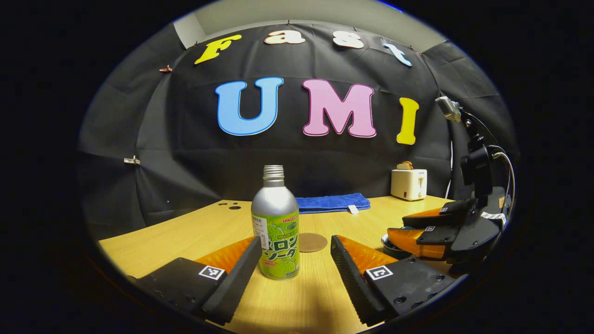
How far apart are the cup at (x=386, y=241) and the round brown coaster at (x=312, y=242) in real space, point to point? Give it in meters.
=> Approx. 0.145 meters.
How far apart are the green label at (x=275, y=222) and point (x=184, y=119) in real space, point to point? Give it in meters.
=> Approx. 0.641 meters.
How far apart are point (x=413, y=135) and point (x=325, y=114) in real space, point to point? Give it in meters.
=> Approx. 0.471 meters.
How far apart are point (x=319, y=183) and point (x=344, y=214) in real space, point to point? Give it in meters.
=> Approx. 0.185 meters.
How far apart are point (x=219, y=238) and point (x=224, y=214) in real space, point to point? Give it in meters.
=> Approx. 0.172 meters.
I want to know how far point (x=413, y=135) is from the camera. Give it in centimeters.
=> Approx. 53.9 centimeters.
